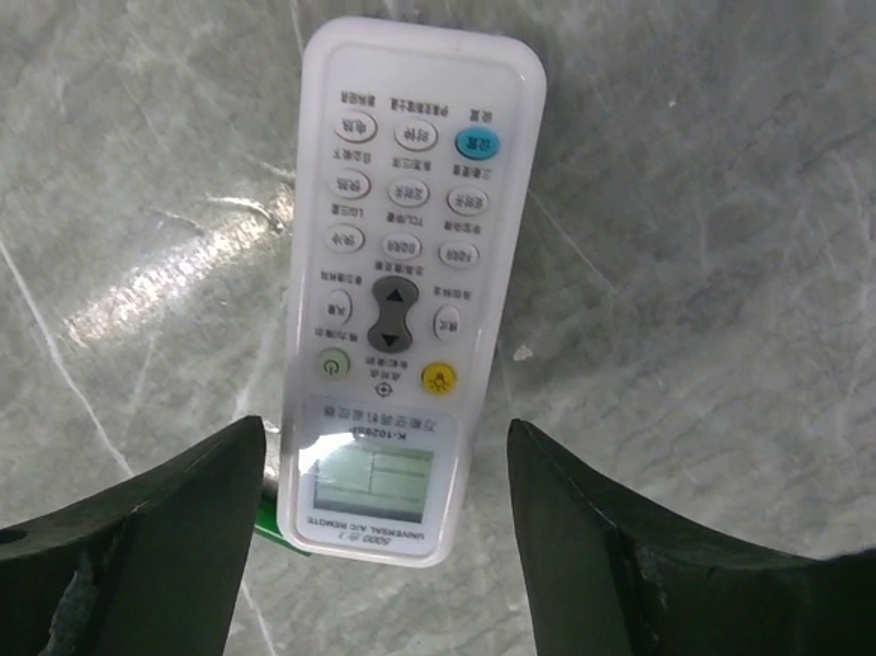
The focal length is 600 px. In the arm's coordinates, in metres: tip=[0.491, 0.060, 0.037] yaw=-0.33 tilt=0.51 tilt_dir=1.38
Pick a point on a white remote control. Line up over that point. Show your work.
White remote control: pixel (421, 116)
Spot straight below the gripper: (383, 432)
Offset right in the image ≈ 0.010 m
Offset up in the image ≈ 0.074 m
Image right, in the arm's axes = (cos(yaw), sin(yaw)) = (cos(-0.33), sin(-0.33)) = (0.946, -0.324)
Image up, in the arm's axes = (-sin(yaw), cos(yaw)) = (0.324, 0.946)
Move = offset right · image right + offset up · image up = 0.010 · (0.946, -0.324) + 0.074 · (0.324, 0.946) = (0.033, 0.067) m
Target = tip + move = (0.491, 0.060) + (0.033, 0.067) = (0.524, 0.127) m
Distance to move = √(0.033² + 0.067²) = 0.075 m
Lined up to begin with (within 0.02 m)? 0.075 ≥ 0.02, so no
